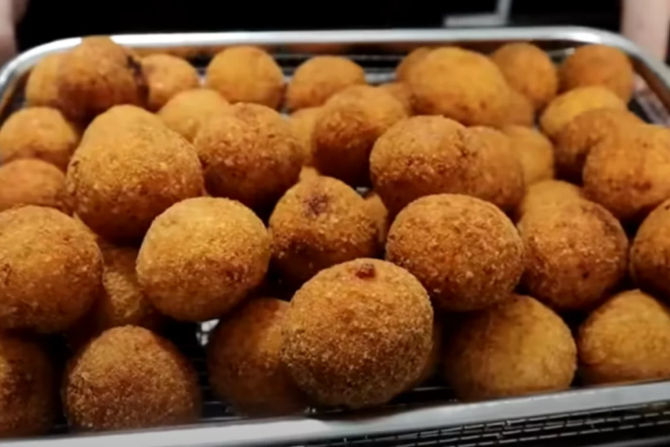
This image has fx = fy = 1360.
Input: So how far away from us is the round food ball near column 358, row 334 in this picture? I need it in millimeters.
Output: I'd estimate 505 mm.
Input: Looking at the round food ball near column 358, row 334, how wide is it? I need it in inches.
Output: About 2.3 in across.
